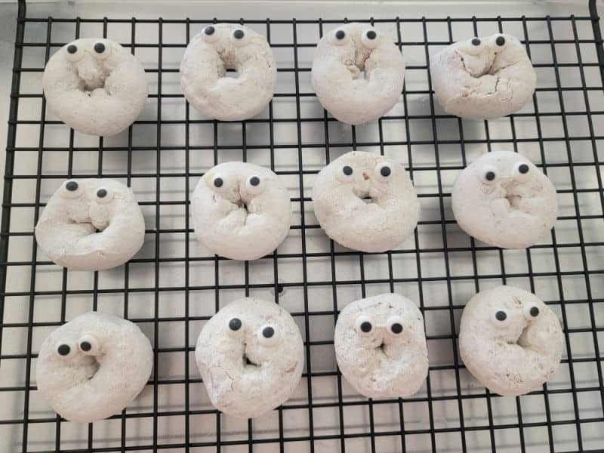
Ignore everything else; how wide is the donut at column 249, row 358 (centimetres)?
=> About 5.3 centimeters.
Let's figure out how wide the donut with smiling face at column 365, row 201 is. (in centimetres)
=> About 5.7 centimeters.
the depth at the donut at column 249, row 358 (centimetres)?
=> About 37.1 centimeters.
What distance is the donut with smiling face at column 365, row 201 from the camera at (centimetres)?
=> About 41.0 centimeters.
